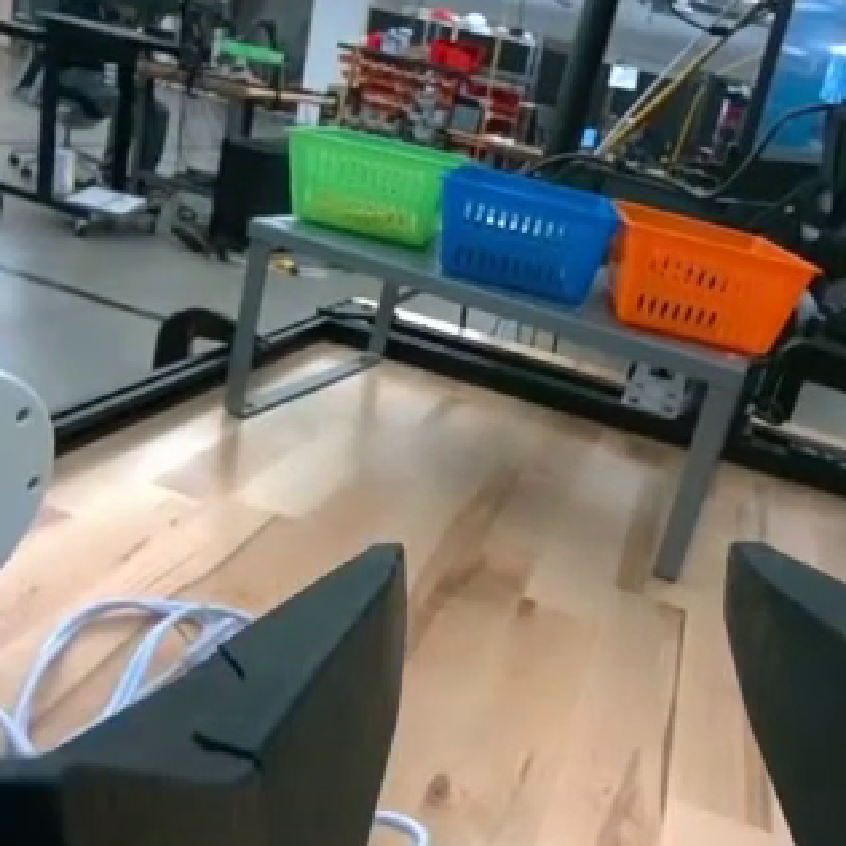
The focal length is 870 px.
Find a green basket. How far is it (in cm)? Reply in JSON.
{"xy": [365, 178], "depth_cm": 56.4}
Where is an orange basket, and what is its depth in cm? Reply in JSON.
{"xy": [710, 282], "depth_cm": 49.9}
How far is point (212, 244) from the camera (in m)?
4.805
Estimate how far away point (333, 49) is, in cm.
429.7
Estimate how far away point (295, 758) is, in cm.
6.3
